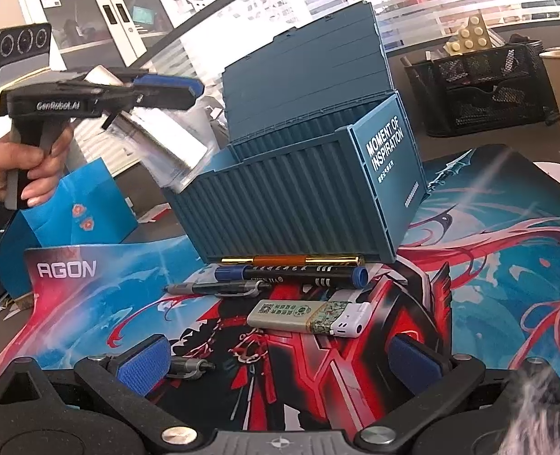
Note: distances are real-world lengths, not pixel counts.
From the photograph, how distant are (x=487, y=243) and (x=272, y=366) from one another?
0.518 feet

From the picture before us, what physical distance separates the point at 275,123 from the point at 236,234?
131 millimetres

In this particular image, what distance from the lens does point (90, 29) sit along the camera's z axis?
1.02 m

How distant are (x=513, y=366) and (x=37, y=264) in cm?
68.6

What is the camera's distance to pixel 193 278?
13.53 inches

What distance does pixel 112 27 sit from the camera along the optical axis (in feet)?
3.66

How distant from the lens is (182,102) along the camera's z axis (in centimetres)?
22.9

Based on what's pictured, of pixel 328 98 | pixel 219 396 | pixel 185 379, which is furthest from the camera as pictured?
pixel 328 98

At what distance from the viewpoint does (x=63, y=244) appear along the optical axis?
55.9 cm

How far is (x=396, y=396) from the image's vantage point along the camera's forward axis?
0.13 metres

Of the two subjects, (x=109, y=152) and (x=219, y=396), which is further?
(x=109, y=152)

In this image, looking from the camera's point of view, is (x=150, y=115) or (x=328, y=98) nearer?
(x=150, y=115)

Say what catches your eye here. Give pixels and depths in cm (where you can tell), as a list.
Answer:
- small pen (188, 368): 19.9 cm
- blue container-style box (304, 191): 23.4 cm
- black mesh organizer (476, 87)
- lighter (308, 316): 19.6 cm
- blue paper bag (77, 209): 61.6 cm

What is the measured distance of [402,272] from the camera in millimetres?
209

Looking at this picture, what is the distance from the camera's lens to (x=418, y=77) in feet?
1.38

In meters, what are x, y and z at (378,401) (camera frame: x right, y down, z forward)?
(0.045, 0.078, 0.134)

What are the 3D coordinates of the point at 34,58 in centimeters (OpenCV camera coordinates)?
(-22.0, -16.0, 21.9)

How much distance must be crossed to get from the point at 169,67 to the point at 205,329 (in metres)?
0.63
